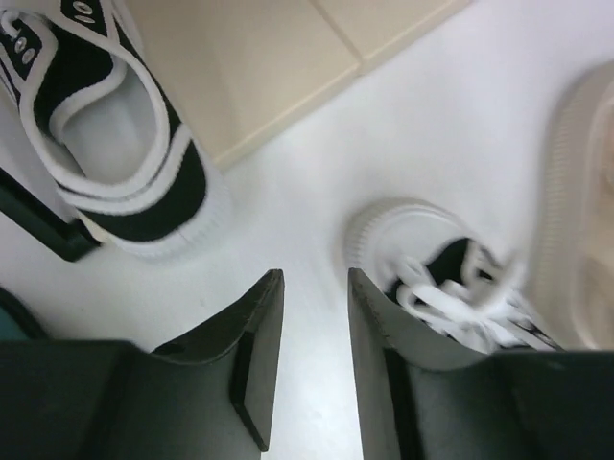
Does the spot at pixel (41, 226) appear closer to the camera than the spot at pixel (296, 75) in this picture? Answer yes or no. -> Yes
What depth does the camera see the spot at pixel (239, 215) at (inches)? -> About 11.1 inches
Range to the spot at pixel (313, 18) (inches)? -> About 10.9 inches
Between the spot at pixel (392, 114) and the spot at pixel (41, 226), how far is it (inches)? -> About 10.2 inches
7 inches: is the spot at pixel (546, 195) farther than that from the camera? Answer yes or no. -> Yes
